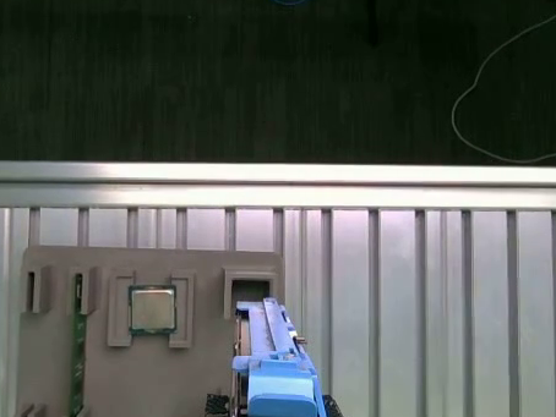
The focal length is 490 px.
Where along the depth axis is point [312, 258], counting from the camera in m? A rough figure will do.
0.4 m
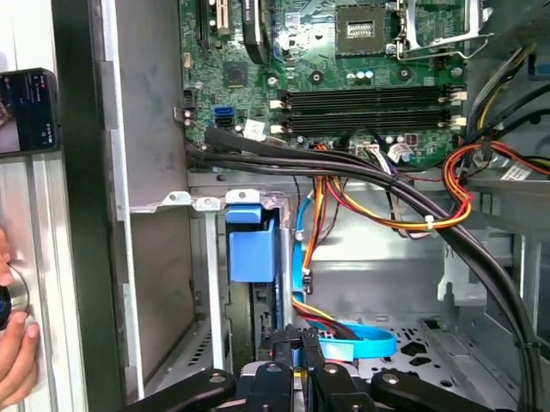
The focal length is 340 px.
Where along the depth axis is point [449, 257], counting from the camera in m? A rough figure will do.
0.3 m
